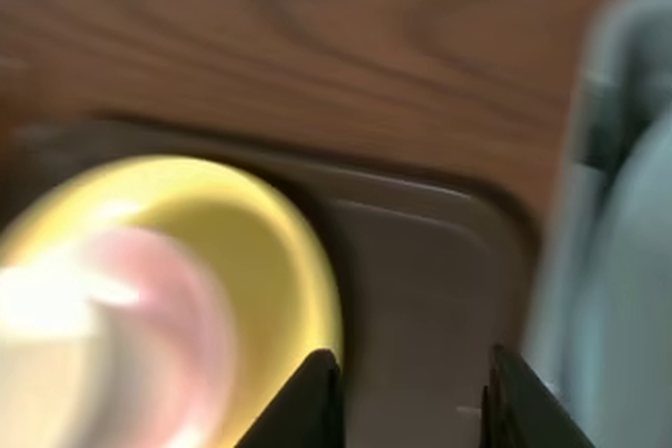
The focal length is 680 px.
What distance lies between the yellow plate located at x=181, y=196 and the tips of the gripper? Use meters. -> 0.257 m
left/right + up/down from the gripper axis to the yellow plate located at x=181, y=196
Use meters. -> left 0.107 m; down 0.082 m
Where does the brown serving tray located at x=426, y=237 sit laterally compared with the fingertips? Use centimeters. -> right 1.1 cm
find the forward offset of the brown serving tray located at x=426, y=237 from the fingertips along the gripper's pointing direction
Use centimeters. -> 18.9 cm
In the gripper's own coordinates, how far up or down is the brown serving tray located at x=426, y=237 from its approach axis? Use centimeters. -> down 8.7 cm
